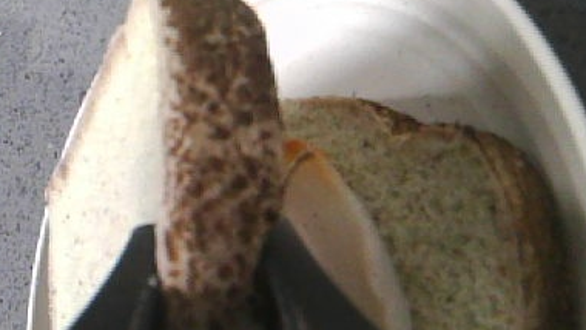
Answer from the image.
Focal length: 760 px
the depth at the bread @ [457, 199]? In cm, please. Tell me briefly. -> In camera coordinates, the bread @ [457, 199] has a depth of 14.1 cm.
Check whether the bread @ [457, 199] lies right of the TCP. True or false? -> True.
